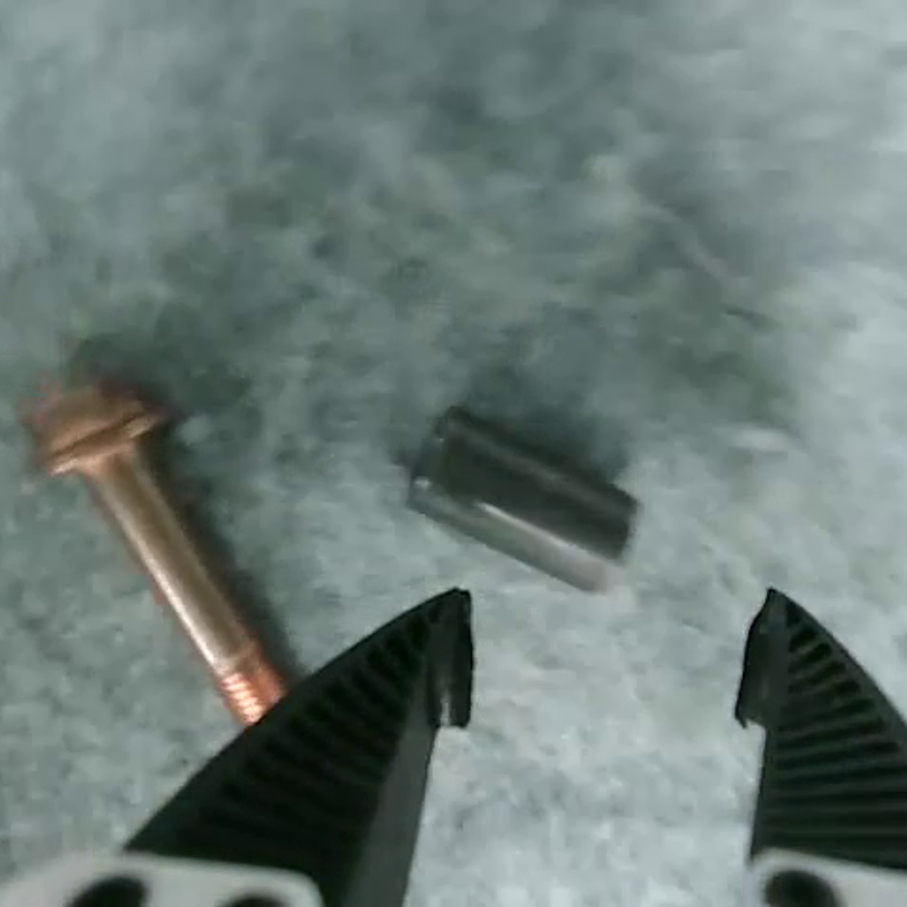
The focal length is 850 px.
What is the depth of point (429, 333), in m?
0.140
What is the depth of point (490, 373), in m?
0.143
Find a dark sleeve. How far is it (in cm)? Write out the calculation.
Location: (524, 503)
Edge pixels: (420, 451), (628, 546)
Size in the image = sqrt((628 - 420)**2 + (546 - 451)**2) = 229 px
Physical size ~ 3.7 cm
Distance from the camera = focal length * physical size / size in the image = 850 * 3.7 / 229 = 13.7 cm
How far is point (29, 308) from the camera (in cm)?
12.8
